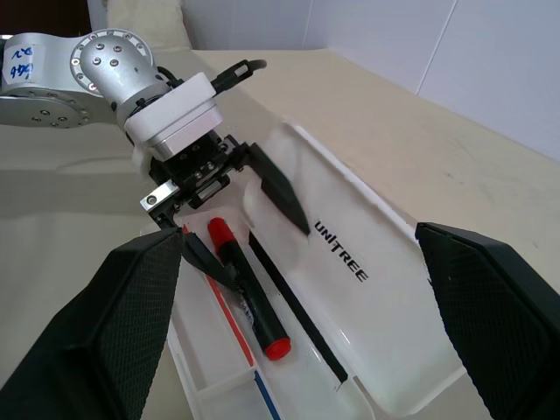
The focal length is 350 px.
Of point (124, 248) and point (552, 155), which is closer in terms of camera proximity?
point (124, 248)

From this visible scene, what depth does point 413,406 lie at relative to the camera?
0.627 feet

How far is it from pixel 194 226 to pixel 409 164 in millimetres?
318

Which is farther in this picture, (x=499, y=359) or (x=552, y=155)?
(x=552, y=155)

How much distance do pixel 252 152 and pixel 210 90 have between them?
60 millimetres

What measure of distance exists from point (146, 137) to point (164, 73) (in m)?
0.086

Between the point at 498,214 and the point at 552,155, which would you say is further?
the point at 552,155

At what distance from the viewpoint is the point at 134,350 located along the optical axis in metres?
0.067

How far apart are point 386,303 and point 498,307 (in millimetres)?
155

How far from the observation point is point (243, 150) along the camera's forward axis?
247 mm

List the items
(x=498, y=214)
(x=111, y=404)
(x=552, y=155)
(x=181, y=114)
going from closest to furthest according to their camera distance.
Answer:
(x=111, y=404) < (x=181, y=114) < (x=498, y=214) < (x=552, y=155)

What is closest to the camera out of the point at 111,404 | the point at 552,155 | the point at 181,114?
the point at 111,404

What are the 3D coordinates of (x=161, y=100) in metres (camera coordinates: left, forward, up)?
(0.064, 0.192, 0.061)

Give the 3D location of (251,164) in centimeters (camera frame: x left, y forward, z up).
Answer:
(1.7, 25.4, 3.4)

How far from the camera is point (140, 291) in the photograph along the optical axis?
0.071 m

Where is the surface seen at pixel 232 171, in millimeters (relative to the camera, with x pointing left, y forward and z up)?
(43, 344, 38)

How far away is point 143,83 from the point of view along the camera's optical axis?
8.92 inches

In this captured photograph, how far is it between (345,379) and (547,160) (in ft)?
1.774

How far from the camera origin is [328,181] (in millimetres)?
247

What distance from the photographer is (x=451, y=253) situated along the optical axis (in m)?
0.084

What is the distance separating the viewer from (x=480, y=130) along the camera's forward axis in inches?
23.40

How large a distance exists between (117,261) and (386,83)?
2.435 feet

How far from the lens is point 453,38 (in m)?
0.657
